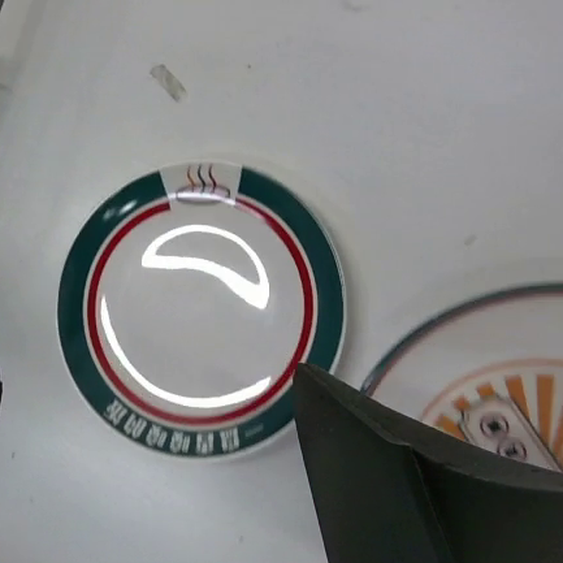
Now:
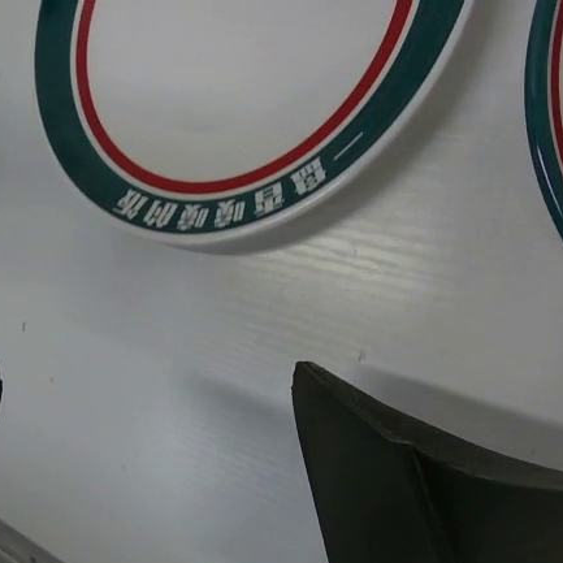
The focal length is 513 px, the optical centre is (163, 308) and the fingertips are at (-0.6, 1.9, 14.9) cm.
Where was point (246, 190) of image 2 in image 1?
[192, 429]
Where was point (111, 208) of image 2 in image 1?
[101, 412]
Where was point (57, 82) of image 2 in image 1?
[75, 311]
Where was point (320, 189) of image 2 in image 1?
[236, 451]
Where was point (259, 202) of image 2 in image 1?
[199, 442]
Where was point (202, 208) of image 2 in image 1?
[162, 431]
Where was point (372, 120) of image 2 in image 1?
[269, 420]
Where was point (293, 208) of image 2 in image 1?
[217, 457]
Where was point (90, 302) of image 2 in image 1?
[69, 456]
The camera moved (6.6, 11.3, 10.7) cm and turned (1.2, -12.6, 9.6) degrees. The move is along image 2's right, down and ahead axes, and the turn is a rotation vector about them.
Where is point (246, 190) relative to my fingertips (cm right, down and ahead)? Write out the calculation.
Match in image 1: (192, 429)
Lens distortion: small
With the camera's turn undone = (192, 429) rotated by (-1.2, 12.6, -9.6) degrees = (331, 429)
Disparity in y = 429 - 190 = 239 px
Pixels from centre = 429 - 308 = 121 px
Depth = (focal length · move down - pixels from centre · move ahead) / disparity = (513 · 11.3 - 121 · 10.7) / 239 = (5796.9 - 1294.7) / 239 = 4502.2 / 239 = 18.8 cm
Right of the camera = (x - centre x) · depth / focal length = (246 - 163) · 18.8 / 513 = 3.0 cm
Down from the camera = (y - centre y) · depth / focal length = (190 - 308) · 18.8 / 513 = -4.3 cm
Offset = (right, down, depth) - fingertips = (3.0, -4.3, 18.8) - (-0.6, 1.9, 14.9) = (3.6, -6.2, 3.9) cm
Between the fingers? no
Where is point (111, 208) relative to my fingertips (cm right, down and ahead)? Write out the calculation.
Match in image 1: (101, 412)
Lens distortion: small
With the camera's turn undone = (101, 412) rotated by (-1.2, 12.6, -9.6) degrees = (233, 423)
Disparity in y = 423 - 208 = 215 px
Pixels from centre = 423 - 308 = 115 px
Depth = (focal length · move down - pixels from centre · move ahead) / disparity = (513 · 11.3 - 115 · 10.7) / 215 = (5796.9 - 1230.5) / 215 = 4566.4 / 215 = 21.2 cm
Right of the camera = (x - centre x) · depth / focal length = (111 - 163) · 21.2 / 513 = -2.1 cm
Down from the camera = (y - centre y) · depth / focal length = (208 - 308) · 21.2 / 513 = -4.1 cm
Offset = (right, down, depth) - fingertips = (-2.1, -4.1, 21.2) - (-0.6, 1.9, 14.9) = (-1.5, -6.0, 6.3) cm
Between the fingers? no
